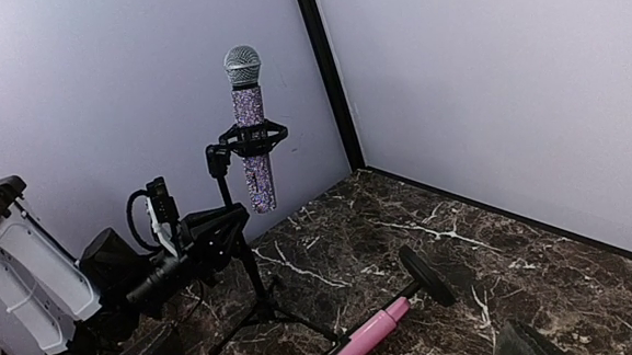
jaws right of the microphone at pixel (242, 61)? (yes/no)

yes

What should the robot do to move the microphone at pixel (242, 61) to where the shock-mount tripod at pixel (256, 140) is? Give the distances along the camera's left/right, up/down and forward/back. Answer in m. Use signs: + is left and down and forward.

(-0.01, +0.10, +0.03)

